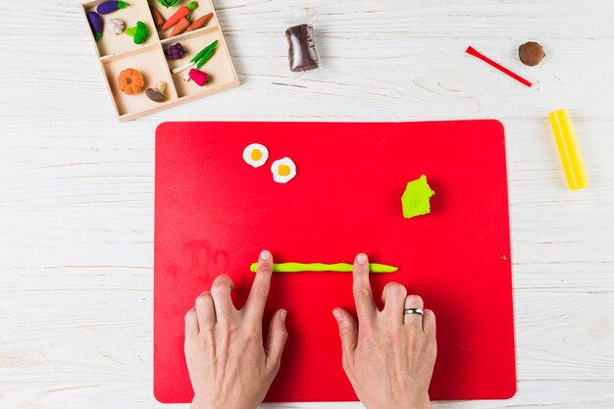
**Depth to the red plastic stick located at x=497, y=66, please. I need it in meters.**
It's roughly 0.881 m from the lens.

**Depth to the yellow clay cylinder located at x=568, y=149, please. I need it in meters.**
It's roughly 0.864 m from the lens.

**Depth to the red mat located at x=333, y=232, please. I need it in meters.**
It's roughly 0.869 m from the lens.

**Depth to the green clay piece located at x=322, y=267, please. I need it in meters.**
It's roughly 0.862 m from the lens.

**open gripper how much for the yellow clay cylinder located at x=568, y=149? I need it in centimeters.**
Best guess: 2.1 cm.

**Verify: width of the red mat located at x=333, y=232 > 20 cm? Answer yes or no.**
Yes

